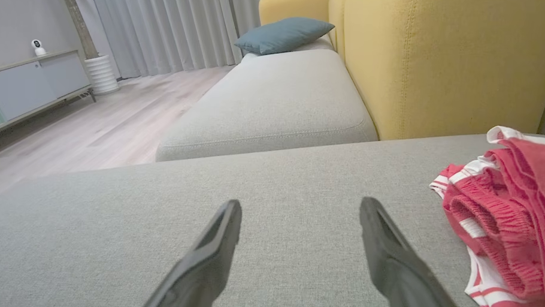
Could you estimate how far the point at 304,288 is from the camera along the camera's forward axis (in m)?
0.24

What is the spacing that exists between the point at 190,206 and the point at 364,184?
22.5 cm

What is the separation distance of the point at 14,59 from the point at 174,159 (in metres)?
2.85

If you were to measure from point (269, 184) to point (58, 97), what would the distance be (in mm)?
2937

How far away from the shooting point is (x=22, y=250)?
37.2 centimetres

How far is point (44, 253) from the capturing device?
1.171 ft

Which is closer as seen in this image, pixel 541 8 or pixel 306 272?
pixel 306 272

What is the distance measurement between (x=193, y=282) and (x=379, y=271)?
0.167 ft

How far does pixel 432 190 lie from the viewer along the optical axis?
332mm

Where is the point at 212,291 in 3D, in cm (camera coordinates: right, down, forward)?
(-1.6, 3.7, 7.7)

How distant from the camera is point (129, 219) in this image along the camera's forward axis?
385 millimetres

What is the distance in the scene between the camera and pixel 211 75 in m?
3.43

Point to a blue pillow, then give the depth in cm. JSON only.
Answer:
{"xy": [284, 33], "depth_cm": 171.8}

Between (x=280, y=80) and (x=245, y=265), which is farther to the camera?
(x=280, y=80)

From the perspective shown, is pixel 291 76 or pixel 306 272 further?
pixel 291 76

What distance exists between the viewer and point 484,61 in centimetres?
50.8

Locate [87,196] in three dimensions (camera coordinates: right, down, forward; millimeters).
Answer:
(-288, 68, 476)

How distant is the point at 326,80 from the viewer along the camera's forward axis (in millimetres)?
976
